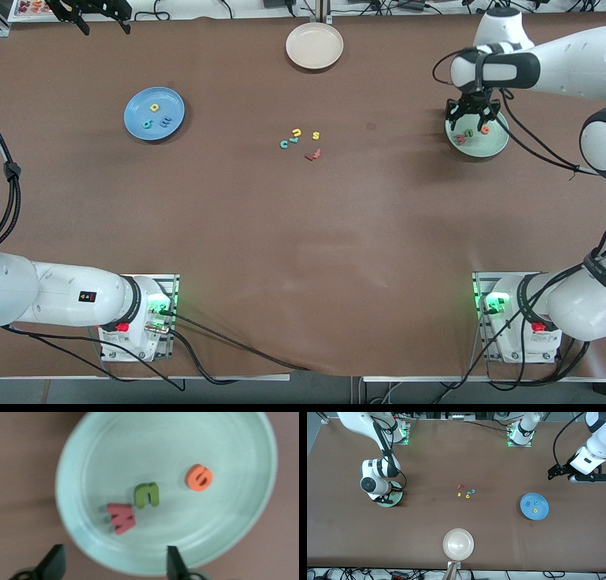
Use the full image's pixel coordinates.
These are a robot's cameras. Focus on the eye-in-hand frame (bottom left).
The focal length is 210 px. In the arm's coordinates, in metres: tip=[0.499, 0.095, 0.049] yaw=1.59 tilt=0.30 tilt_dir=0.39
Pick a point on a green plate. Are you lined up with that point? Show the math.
Green plate: pixel (256, 419)
Going straight down, the gripper lands at: (114, 520)
Gap right in the image: about 0.121 m
Gap up in the image: about 0.098 m
Image right, in the arm's axes = (cos(yaw), sin(yaw)) = (cos(1.59), sin(1.59)) = (-0.019, 1.000)
Image up, in the arm's axes = (-sin(yaw), cos(yaw)) = (-1.000, -0.019)
Move = gap right * image right + gap up * image up = 0.121 * (-0.019, 1.000) + 0.098 * (-1.000, -0.019) = (-0.100, 0.119) m
New position = tip + move = (0.499, 0.095) + (-0.100, 0.119) = (0.399, 0.214) m
Length of the move = sqrt((-0.100)^2 + 0.119^2) = 0.155 m
Lined up (within 0.02 m)? 0.155 >= 0.02, so no
